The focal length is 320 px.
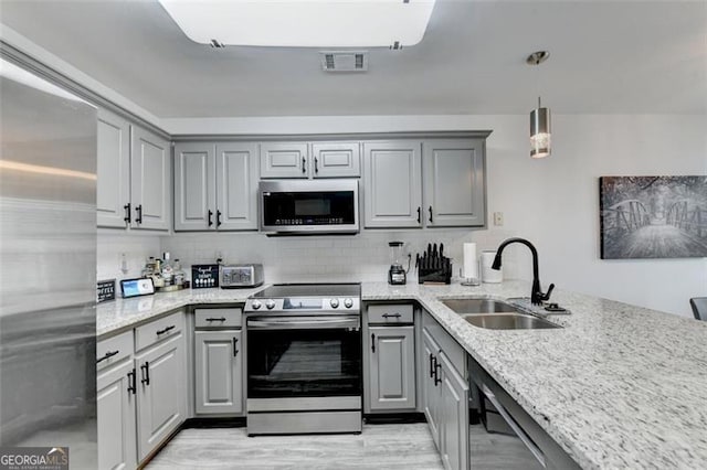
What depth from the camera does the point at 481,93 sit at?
2.52 metres

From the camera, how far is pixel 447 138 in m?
2.62

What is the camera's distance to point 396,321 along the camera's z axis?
7.56 ft

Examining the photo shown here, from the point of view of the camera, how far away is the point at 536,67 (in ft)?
7.04

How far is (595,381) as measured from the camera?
31.3 inches

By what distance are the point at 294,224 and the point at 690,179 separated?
3592 millimetres

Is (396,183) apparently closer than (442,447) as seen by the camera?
No

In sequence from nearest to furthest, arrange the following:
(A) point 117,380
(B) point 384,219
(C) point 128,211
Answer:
(A) point 117,380
(C) point 128,211
(B) point 384,219

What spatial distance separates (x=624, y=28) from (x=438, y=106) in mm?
1251

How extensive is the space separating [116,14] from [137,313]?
60.1 inches

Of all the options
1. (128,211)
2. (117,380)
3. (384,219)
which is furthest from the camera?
(384,219)

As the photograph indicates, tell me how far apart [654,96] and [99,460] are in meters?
4.36

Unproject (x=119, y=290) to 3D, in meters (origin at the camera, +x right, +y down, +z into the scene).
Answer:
(-1.69, 0.40, 2.35)

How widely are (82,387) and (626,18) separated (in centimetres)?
285

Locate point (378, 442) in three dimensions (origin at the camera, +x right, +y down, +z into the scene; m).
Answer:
(0.16, 1.35, 2.09)

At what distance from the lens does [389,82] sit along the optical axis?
2285 mm

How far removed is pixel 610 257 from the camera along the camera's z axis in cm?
294

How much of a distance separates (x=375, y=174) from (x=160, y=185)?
1.67 metres

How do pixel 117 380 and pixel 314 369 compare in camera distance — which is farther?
pixel 314 369

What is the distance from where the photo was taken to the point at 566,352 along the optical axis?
100 cm

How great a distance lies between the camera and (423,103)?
2668mm

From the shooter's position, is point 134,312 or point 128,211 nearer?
point 134,312

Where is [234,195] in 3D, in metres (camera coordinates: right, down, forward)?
(-0.97, -0.32, 2.64)
